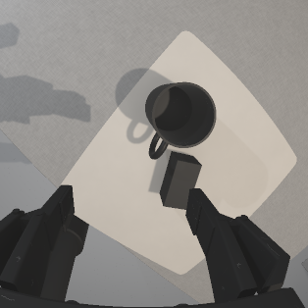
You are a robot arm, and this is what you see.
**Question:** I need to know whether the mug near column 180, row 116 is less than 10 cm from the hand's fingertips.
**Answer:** no

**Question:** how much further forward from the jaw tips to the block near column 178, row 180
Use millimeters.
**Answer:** 175 mm

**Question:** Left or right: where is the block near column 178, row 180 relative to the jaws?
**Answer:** right

